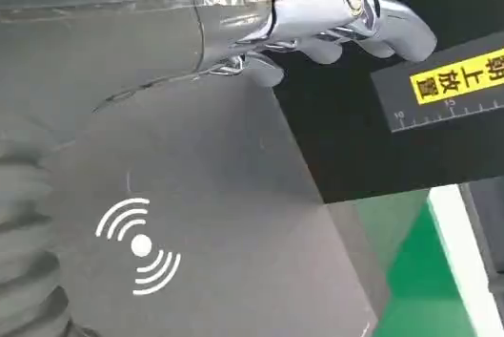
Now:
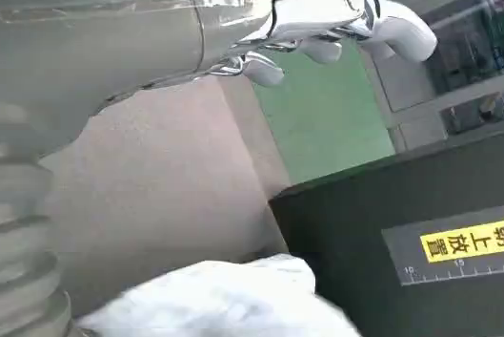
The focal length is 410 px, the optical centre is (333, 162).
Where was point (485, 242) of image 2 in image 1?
[477, 76]
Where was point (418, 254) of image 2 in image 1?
[408, 96]
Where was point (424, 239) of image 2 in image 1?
[414, 79]
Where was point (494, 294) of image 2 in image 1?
[485, 134]
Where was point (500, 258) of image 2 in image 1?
[492, 93]
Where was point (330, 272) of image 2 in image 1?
[321, 125]
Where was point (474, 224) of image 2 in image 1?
[466, 58]
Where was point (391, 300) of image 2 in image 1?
[381, 149]
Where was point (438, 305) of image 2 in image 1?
[428, 151]
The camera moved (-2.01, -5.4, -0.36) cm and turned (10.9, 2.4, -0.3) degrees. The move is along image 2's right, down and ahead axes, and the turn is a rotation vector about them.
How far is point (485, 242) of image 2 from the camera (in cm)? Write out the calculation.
Same point in image 1: (477, 76)
Lens distortion: small
Without the rotation = (477, 76) rotated by (-10.9, -2.4, 0.3) degrees = (455, 157)
Shift in y = 157 − 242 = -85 px
Pixels from centre = 157 − 162 = -5 px
Depth = (focal length × move down − pixels from centre × move ahead) / shift = (410 × (-5.4) − (-5) × (-0.36)) / (-85) = (-2214 − 1.8) / (-85) = -2215.8 / (-85) = 26.1 cm
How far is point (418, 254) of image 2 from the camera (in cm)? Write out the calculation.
Same point in image 1: (408, 96)
Lens distortion: small
Without the rotation = (408, 96) rotated by (-10.9, -2.4, 0.3) degrees = (390, 175)
Shift in y = 175 − 254 = -79 px
Pixels from centre = 175 − 162 = 13 px
Depth = (focal length × move down − pixels from centre × move ahead) / shift = (410 × (-5.4) − 13 × (-0.36)) / (-79) = (-2214 − (-4.68)) / (-79) = -2209.32 / (-79) = 28.0 cm
